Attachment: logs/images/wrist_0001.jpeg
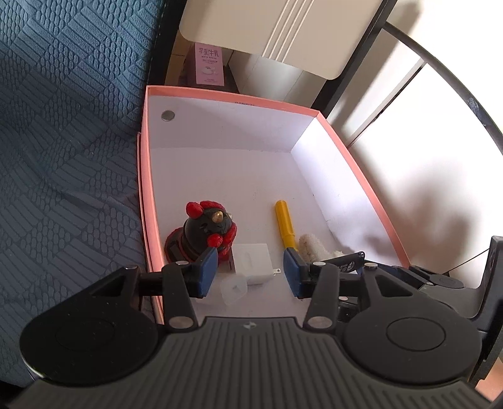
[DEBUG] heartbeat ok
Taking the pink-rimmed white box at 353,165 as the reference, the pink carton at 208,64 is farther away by 693 mm.
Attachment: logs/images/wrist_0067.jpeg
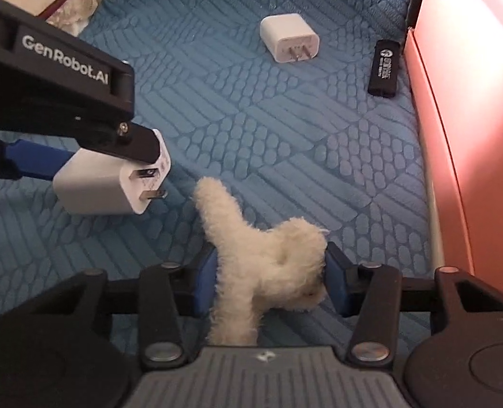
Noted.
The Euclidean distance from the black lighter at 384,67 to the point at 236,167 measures 162 mm.
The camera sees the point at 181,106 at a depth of 293 mm.
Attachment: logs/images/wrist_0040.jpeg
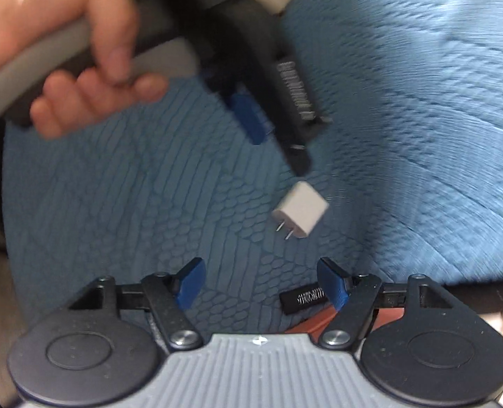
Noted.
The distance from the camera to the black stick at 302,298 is 263 mm.
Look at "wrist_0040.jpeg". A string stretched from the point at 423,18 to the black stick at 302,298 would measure 290 mm.
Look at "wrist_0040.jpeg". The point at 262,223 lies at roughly 274 mm from the camera.
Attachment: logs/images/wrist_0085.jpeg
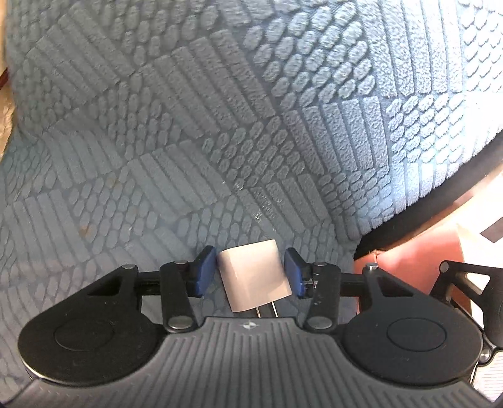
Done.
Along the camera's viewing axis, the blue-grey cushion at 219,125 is 147 mm out.
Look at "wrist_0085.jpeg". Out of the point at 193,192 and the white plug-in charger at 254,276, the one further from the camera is the point at 193,192.
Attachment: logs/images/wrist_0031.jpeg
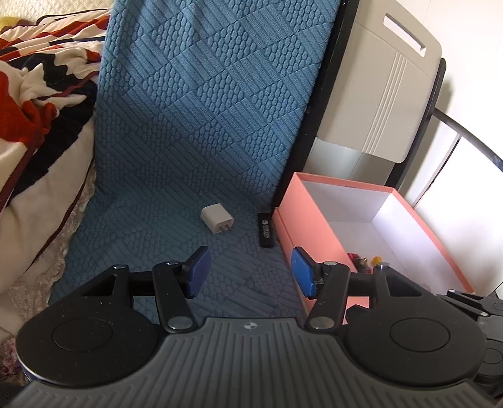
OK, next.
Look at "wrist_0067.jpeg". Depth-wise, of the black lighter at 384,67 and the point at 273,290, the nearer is the point at 273,290.
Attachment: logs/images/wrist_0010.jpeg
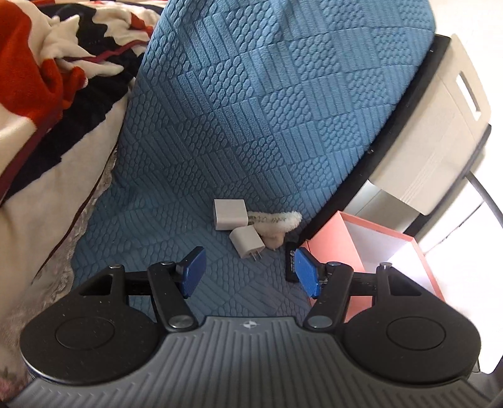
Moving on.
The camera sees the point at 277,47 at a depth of 261 mm.
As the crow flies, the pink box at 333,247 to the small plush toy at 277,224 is 105 mm.
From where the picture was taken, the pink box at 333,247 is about 375 mm away.
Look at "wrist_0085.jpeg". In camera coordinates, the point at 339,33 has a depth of 90 mm.
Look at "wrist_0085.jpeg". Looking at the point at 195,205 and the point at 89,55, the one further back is the point at 195,205.
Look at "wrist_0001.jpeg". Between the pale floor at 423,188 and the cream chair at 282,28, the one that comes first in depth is the cream chair.
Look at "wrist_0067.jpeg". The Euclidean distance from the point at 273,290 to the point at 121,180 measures 90 mm.
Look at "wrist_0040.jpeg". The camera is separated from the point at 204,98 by 286 mm.
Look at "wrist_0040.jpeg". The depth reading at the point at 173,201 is 253 mm.
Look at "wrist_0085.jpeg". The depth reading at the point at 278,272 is 144 mm.
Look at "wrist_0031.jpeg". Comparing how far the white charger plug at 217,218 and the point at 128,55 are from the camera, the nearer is the point at 128,55.
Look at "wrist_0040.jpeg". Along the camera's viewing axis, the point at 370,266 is 236 mm out.
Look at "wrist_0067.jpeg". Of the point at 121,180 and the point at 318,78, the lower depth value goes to the point at 121,180.
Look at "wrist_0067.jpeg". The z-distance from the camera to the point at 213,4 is 311 mm.
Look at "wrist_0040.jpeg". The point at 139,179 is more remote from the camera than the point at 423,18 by 125 mm.
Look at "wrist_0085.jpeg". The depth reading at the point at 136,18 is 84 mm.
